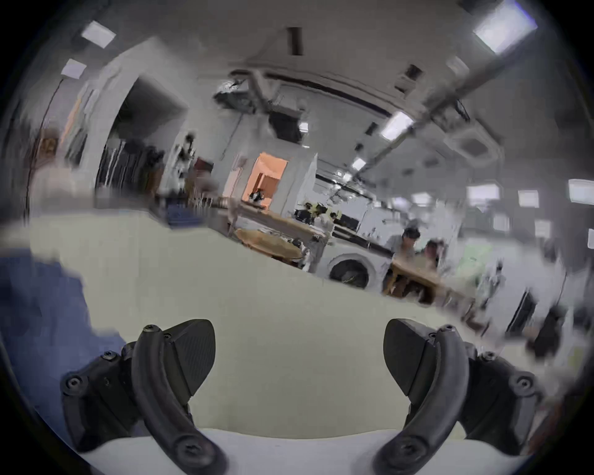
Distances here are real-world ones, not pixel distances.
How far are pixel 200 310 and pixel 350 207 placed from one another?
8027 mm

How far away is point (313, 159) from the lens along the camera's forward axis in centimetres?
590.0

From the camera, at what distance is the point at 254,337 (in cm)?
32.0

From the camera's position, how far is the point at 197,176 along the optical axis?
158.95 inches

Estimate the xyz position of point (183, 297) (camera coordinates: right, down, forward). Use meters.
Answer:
(-0.258, 0.136, 0.333)

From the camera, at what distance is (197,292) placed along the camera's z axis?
0.376m

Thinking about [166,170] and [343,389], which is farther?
[166,170]

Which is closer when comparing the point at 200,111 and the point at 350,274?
the point at 350,274

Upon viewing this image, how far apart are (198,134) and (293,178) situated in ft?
11.314

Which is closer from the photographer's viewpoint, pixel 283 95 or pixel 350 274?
pixel 350 274

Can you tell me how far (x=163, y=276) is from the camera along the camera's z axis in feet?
1.177

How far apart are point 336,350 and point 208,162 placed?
219.42 inches

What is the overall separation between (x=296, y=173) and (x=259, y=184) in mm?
1413

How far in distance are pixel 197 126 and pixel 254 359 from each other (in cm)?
550.6

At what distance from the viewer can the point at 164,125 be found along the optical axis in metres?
3.219

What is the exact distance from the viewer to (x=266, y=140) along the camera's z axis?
18.963 ft

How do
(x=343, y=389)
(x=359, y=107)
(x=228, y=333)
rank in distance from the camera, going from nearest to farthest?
(x=343, y=389) < (x=228, y=333) < (x=359, y=107)

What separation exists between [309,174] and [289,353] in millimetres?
6435

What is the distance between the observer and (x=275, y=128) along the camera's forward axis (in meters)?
4.984

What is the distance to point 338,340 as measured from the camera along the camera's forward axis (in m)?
0.402

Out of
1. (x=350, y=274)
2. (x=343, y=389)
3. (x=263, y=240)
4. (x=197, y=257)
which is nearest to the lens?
(x=343, y=389)

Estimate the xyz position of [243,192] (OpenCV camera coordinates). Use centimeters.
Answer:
(-196.2, -163.7, 604.0)

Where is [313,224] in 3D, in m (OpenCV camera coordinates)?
(0.245, -0.212, 2.703)
